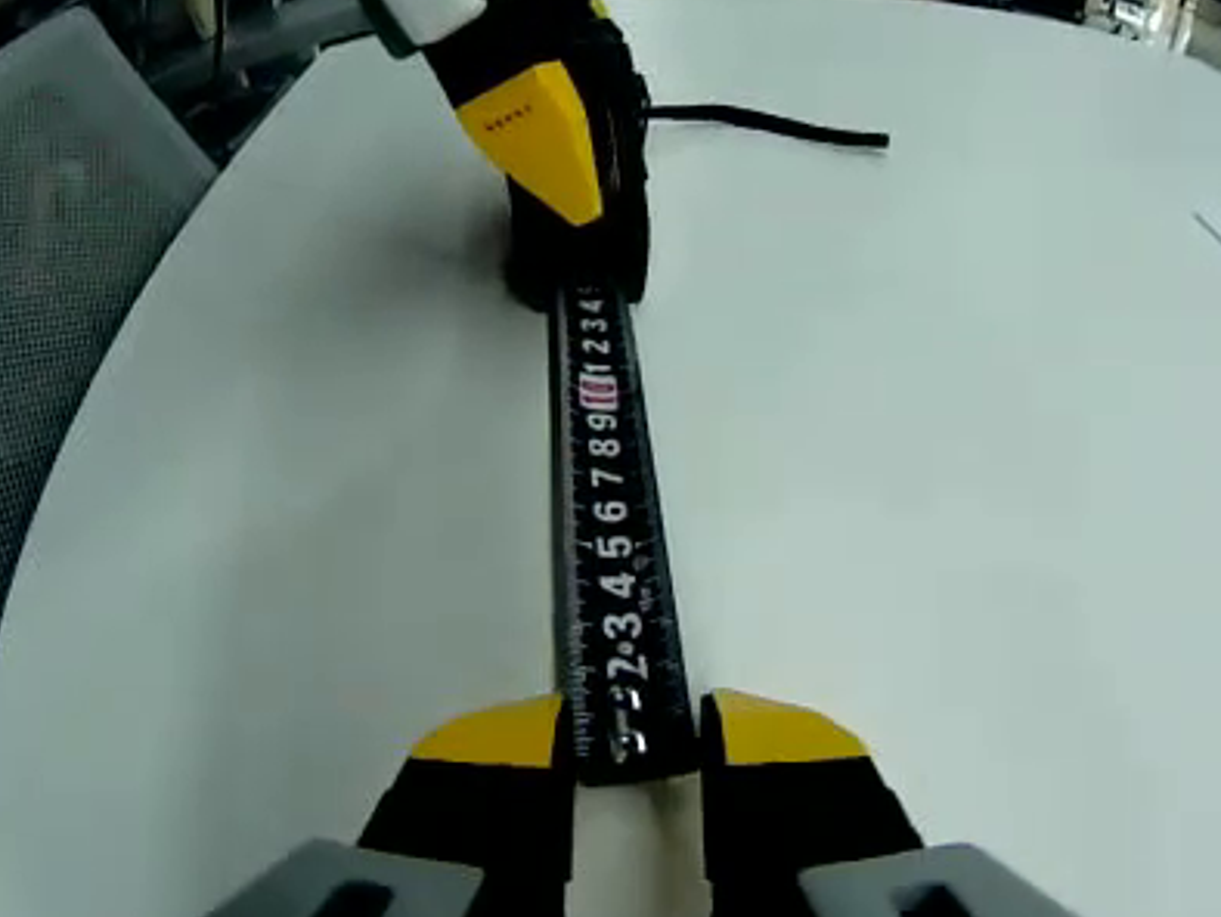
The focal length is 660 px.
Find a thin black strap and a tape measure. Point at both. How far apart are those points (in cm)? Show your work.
Thin black strap: at (729, 116), depth ≈ 32.1 cm
Tape measure: at (618, 645), depth ≈ 12.2 cm
Difference across the image ≈ 19.8 cm
Depth difference = 32.1 - 12.2 = 19.9 cm
Total distance = √(difference across the image² + depth difference²) = √(19.8² + 19.9²) = 28.1 cm
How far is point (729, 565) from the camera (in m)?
0.155
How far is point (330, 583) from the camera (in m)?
0.151
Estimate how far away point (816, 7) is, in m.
0.512
